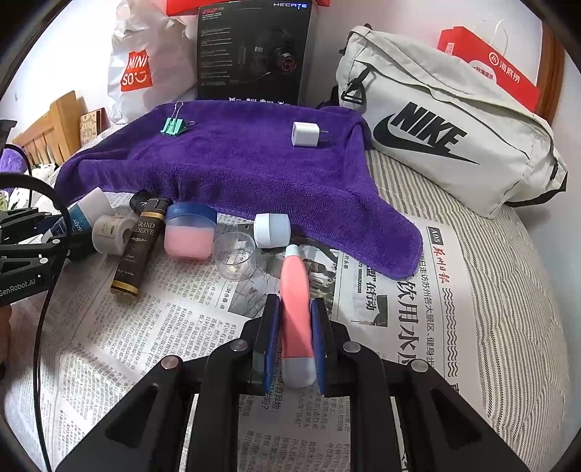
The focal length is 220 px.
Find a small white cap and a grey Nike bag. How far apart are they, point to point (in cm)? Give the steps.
Small white cap: pixel (271, 227), depth ~ 13.8 cm
Grey Nike bag: pixel (432, 113), depth ~ 19.7 cm
Offset in the image plane ~ 23.4 cm
Depth offset = 19.7 - 13.8 = 5.9 cm
Total distance = sqrt(offset in the image plane**2 + depth offset**2) = sqrt(23.4**2 + 5.9**2) = 24.1 cm
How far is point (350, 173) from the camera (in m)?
0.189
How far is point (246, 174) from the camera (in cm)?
14.5
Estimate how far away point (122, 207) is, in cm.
16.7
